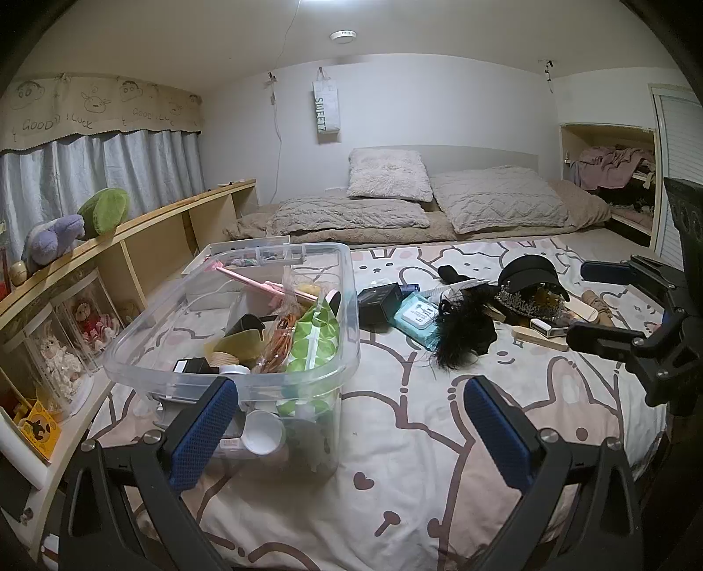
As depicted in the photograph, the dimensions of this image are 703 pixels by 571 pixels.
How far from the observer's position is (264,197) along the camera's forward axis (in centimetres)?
141.5

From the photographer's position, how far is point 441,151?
4.139 ft

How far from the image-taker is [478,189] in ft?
3.521

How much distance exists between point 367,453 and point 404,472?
0.056m

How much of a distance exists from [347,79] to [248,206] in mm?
909

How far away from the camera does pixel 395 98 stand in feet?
3.681

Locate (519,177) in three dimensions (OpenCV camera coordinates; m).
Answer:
(0.888, -0.643, 1.093)

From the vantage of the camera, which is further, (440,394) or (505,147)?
(505,147)

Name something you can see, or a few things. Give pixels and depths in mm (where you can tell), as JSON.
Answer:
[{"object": "black box", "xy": [380, 300], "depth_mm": 566}, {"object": "clear plastic bin", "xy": [352, 352]}, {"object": "teal wipes pack", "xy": [415, 314], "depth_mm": 562}, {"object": "black cap", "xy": [527, 272], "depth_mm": 521}, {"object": "wooden brush", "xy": [538, 338], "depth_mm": 444}, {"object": "wooden shelf", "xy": [132, 237]}]

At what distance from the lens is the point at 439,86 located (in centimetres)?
106.1

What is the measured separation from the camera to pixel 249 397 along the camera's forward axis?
6.75 inches

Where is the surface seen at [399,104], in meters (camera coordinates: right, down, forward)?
(0.268, -1.043, 1.140)

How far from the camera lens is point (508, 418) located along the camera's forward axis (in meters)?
0.074

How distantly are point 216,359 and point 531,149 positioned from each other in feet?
6.128

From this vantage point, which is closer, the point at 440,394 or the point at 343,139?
the point at 440,394

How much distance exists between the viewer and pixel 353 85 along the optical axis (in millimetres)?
1087

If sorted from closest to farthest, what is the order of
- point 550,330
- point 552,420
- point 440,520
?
point 440,520, point 552,420, point 550,330

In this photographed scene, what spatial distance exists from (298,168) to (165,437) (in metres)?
1.502
